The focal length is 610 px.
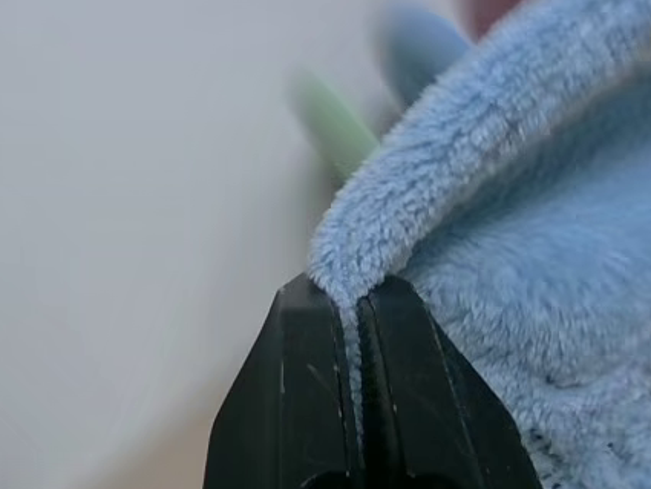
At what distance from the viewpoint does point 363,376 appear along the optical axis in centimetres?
7.9

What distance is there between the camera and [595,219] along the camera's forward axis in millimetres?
102

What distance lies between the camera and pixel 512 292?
0.097 meters

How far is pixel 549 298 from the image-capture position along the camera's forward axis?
0.097m

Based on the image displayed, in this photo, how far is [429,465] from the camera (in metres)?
0.064

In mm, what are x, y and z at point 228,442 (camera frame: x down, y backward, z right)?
(22, -66, -11)

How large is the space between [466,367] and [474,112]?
3.4cm

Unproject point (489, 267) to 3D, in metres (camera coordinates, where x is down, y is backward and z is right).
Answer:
(0.004, -0.097, 0.025)

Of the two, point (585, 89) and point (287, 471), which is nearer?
point (287, 471)

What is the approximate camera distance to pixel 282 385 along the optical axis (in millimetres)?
71

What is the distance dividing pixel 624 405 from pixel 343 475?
0.209 ft

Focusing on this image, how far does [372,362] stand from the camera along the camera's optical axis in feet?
0.251

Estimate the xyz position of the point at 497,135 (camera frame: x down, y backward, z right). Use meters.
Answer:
(-0.015, -0.085, 0.023)

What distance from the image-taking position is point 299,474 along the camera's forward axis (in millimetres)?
61

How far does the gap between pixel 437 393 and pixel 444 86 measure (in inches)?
1.66

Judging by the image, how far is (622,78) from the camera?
0.087m

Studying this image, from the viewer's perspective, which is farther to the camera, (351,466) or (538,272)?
(538,272)

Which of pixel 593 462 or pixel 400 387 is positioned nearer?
pixel 400 387
